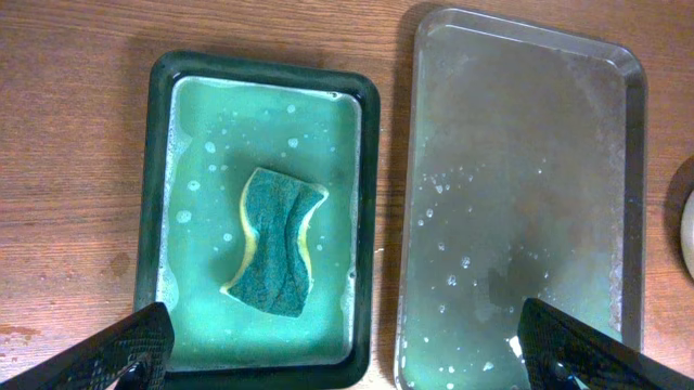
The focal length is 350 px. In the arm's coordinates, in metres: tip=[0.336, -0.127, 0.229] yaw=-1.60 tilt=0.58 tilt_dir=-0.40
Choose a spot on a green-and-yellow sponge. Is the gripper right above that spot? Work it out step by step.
Green-and-yellow sponge: at (275, 242)
Spot straight below the gripper: (290, 253)
Gap right in the picture ≈ -0.012 m
Gap up in the picture ≈ 0.010 m
Picture right, in the arm's axes = (cos(yaw), sin(yaw)) = (cos(-1.60), sin(-1.60)) = (-0.029, -1.000)
Picture up, in the arm's axes = (-sin(yaw), cos(yaw)) = (1.000, -0.029)
Move = gap right * picture right + gap up * picture up = -0.012 * (-0.029, -1.000) + 0.010 * (1.000, -0.029) = (0.010, 0.012) m
New position = tip + move = (0.336, -0.127) + (0.010, 0.012) = (0.346, -0.115) m
Distance to move = sqrt(0.010^2 + 0.012^2) = 0.016 m
Lined up (within 0.02 m)? 0.016 < 0.02, so yes
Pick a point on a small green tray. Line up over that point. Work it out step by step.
Small green tray: at (367, 217)
Spot straight below the gripper: (290, 253)
Gap right in the picture ≈ 0.070 m
Gap up in the picture ≈ 0.032 m
Picture right, in the arm's axes = (cos(yaw), sin(yaw)) = (cos(-1.60), sin(-1.60)) = (-0.029, -1.000)
Picture up, in the arm's axes = (-sin(yaw), cos(yaw)) = (1.000, -0.029)
Move = gap right * picture right + gap up * picture up = 0.070 * (-0.029, -1.000) + 0.032 * (1.000, -0.029) = (0.030, -0.071) m
New position = tip + move = (0.336, -0.127) + (0.030, -0.071) = (0.366, -0.198) m
Distance to move = sqrt(0.030^2 + (-0.071)^2) = 0.077 m
Lined up already (within 0.02 m)? 0.077 >= 0.02, so no
